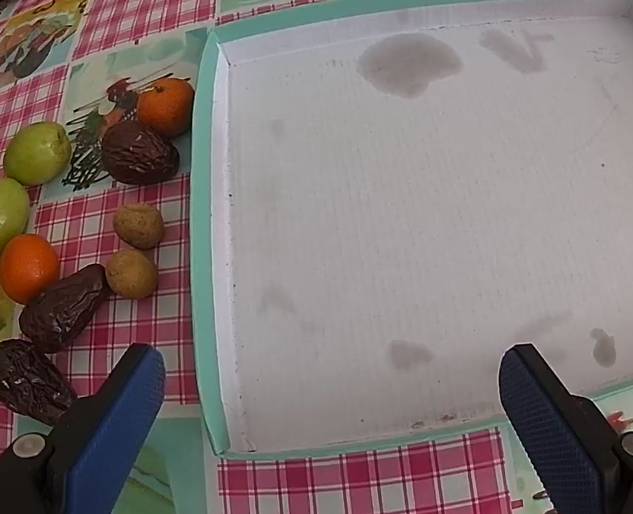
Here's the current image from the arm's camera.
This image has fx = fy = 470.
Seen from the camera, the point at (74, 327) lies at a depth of 8 inches.
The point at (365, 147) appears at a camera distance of 9 inches.
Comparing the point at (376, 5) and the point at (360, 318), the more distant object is the point at (376, 5).
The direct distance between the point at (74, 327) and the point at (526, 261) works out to 8 inches.
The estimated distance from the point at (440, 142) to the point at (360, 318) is 4 inches.
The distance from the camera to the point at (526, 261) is 8 inches.
